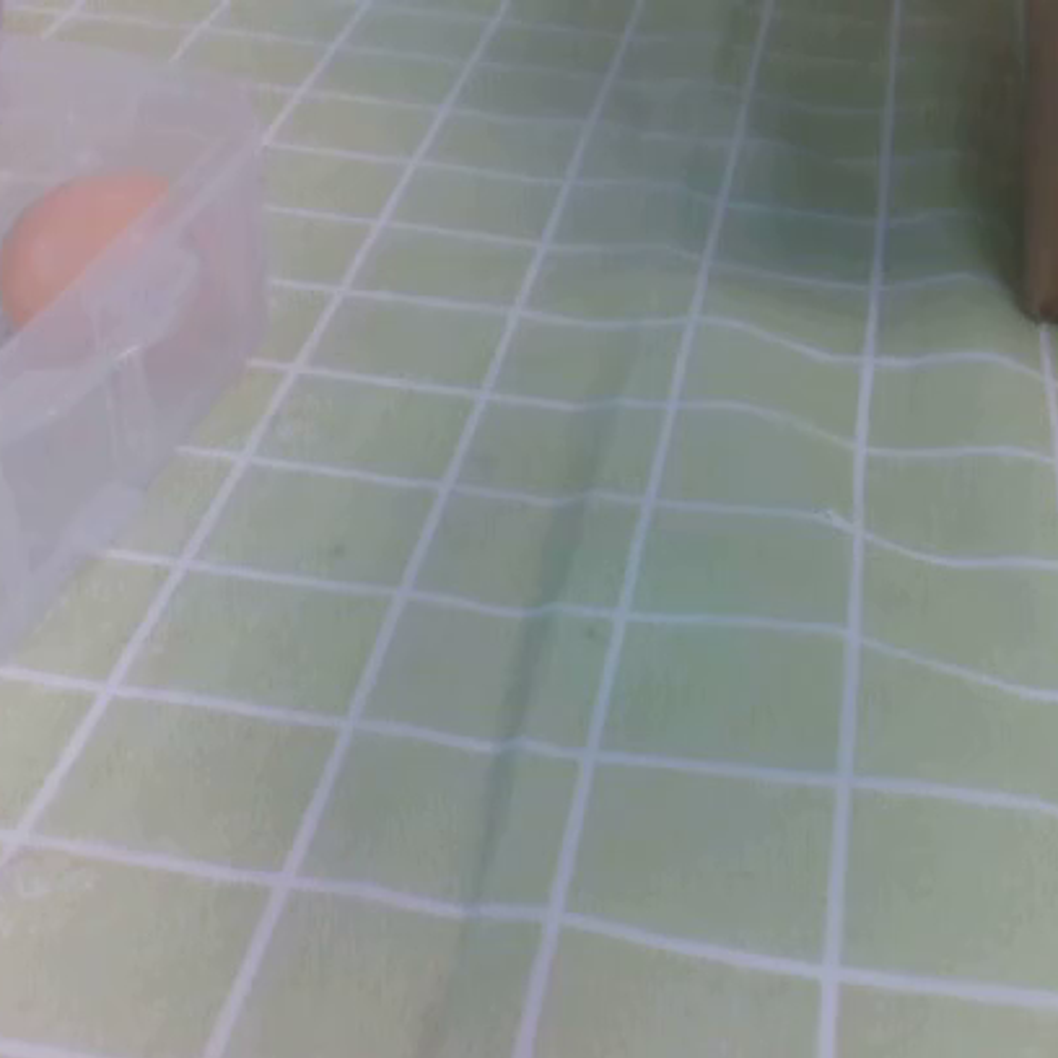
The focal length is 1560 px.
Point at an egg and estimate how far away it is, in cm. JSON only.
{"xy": [86, 213], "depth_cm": 35.7}
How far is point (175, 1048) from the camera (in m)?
0.24
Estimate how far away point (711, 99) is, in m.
0.51
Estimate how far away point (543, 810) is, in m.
0.28
